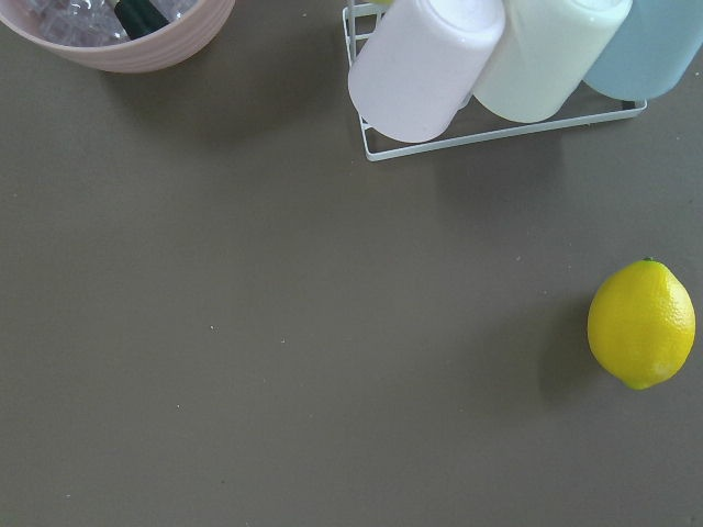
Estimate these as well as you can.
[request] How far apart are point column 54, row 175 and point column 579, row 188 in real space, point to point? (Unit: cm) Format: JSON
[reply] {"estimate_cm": 43.5}
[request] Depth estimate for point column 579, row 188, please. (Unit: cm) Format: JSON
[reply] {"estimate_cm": 41.3}
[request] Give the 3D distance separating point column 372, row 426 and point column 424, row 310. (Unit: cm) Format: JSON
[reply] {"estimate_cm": 9.8}
